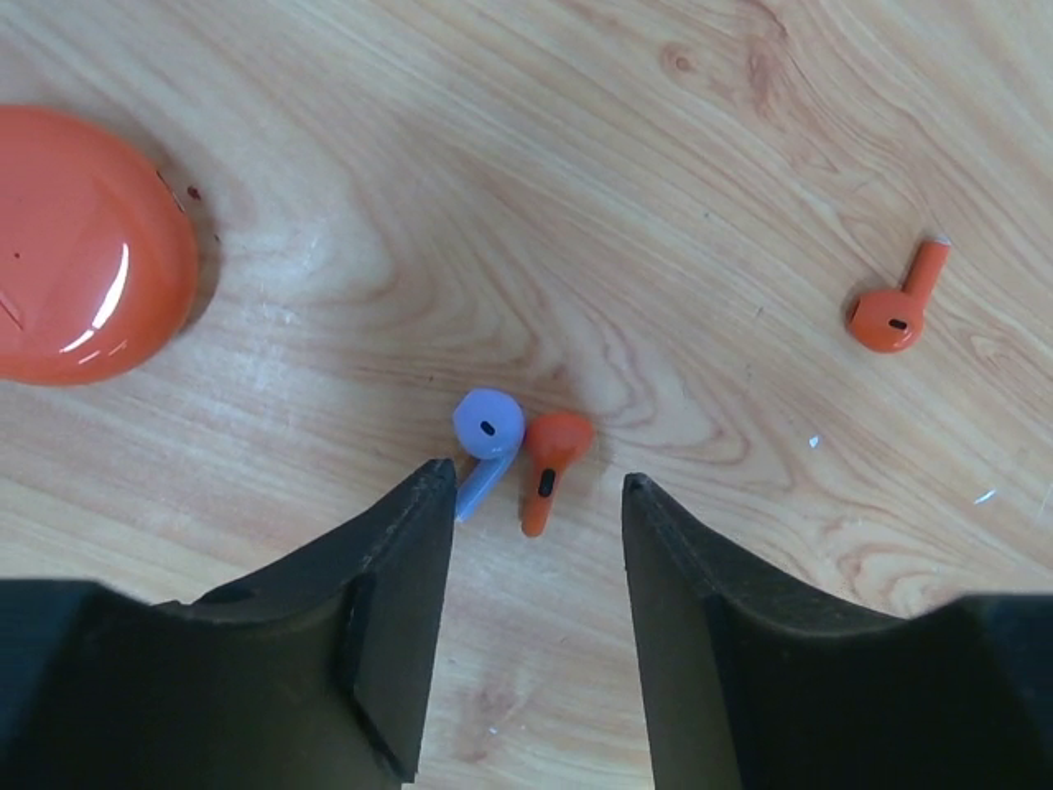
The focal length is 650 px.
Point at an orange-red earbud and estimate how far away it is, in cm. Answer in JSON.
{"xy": [886, 320], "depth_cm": 15.7}
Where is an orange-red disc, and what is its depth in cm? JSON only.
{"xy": [96, 237], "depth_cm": 11.1}
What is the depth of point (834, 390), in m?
0.171
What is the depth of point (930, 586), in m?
0.196
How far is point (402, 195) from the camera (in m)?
0.137
